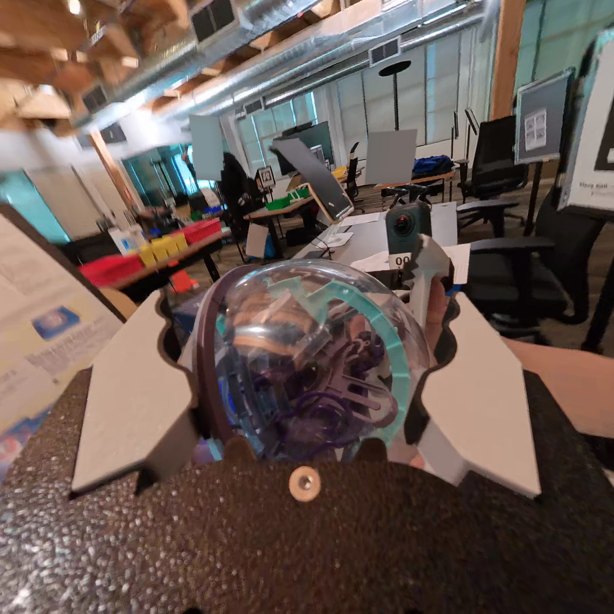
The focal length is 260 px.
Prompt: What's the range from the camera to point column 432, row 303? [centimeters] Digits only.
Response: 20.6

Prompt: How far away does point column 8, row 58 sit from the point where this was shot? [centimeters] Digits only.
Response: 369.4

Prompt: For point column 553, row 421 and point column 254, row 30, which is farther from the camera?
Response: point column 254, row 30

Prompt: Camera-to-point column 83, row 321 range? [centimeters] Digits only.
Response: 47.7

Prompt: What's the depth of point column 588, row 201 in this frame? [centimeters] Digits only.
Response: 53.3

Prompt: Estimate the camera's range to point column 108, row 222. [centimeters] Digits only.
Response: 327.7

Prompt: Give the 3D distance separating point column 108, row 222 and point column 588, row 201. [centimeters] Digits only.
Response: 423.0

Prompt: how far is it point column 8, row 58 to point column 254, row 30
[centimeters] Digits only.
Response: 374.6

